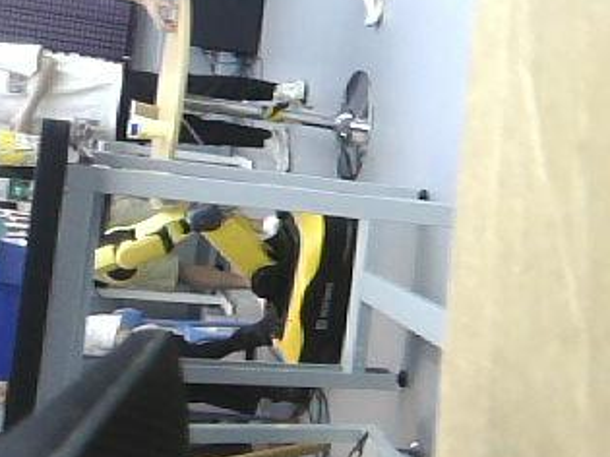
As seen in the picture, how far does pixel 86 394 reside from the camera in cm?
10.3

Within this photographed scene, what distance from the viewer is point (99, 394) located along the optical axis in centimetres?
10.2

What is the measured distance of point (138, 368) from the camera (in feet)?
0.356

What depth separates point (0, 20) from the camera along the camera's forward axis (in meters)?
5.470

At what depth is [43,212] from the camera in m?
1.821

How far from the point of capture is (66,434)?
3.75 inches

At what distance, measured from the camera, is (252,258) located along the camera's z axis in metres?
4.465
